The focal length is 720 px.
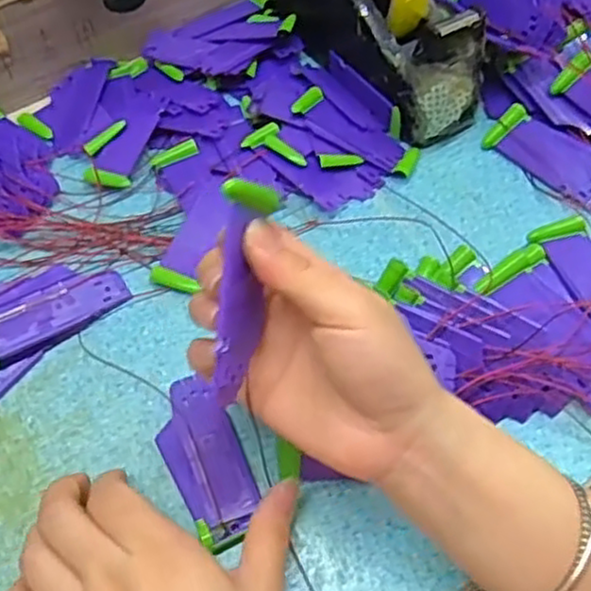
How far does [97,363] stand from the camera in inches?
15.64

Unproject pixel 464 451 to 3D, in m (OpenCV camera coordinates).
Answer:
(0.068, 0.062, 0.291)

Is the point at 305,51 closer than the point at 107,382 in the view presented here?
No

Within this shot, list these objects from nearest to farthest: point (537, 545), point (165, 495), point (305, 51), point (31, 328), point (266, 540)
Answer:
point (537, 545), point (266, 540), point (165, 495), point (31, 328), point (305, 51)

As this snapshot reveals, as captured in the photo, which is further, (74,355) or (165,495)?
(74,355)

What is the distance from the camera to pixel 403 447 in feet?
0.95

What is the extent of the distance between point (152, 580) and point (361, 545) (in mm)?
105

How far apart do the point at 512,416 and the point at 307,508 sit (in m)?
0.12

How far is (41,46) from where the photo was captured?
48.2cm

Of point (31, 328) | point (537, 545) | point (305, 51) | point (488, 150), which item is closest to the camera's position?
point (537, 545)

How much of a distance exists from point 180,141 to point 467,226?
196 millimetres

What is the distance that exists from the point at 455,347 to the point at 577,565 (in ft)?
0.39

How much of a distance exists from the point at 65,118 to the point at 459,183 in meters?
0.27

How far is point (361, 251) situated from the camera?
17.23 inches

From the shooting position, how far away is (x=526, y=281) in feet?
1.31

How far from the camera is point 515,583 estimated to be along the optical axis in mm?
293

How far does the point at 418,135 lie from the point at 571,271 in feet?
0.43

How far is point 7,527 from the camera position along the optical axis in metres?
0.35

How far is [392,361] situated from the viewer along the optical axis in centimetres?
28.2

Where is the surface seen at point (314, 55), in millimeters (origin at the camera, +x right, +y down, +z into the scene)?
(14, -178, 525)

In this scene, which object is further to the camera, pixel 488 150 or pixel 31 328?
pixel 488 150

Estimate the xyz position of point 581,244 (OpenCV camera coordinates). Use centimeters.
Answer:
(17.2, -3.1, 43.2)

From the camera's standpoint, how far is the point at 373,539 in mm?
349
